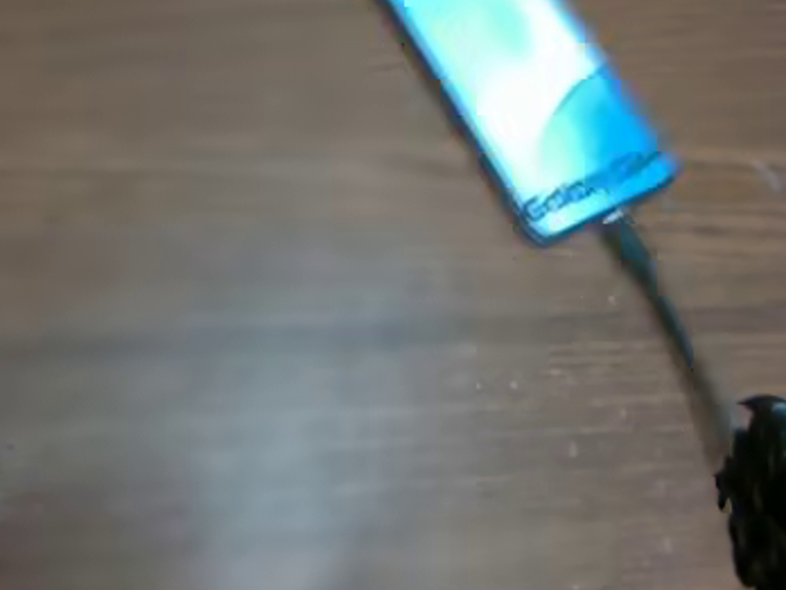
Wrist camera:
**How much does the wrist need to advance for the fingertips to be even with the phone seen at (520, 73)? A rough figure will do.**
Counting only the direction the gripper points, the phone seen at (520, 73) is ahead of the jaw tips by 23cm.

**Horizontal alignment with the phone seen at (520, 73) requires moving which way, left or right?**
From the hand's current position, the phone seen at (520, 73) is to the right.

